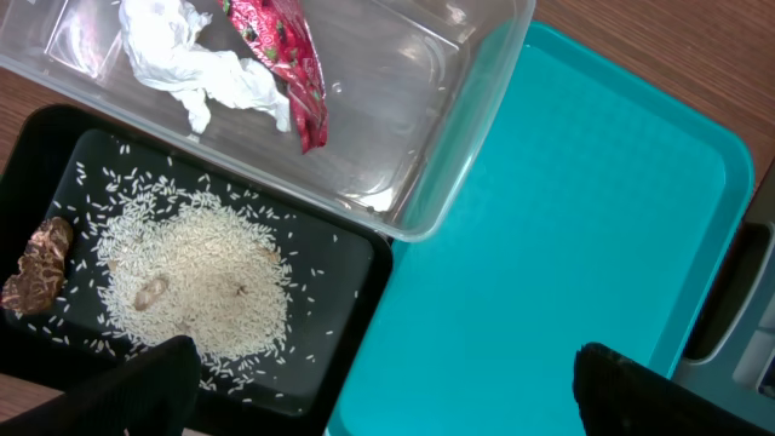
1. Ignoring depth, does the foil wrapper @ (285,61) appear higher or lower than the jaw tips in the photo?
higher
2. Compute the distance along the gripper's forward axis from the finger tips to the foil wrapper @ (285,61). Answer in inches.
9.3
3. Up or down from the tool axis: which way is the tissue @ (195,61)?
up
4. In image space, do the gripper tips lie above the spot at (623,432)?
yes
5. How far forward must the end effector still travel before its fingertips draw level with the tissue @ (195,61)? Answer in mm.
220
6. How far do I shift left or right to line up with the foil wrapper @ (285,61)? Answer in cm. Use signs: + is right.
-7.6
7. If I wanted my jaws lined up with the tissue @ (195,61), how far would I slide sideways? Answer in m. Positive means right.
-0.135
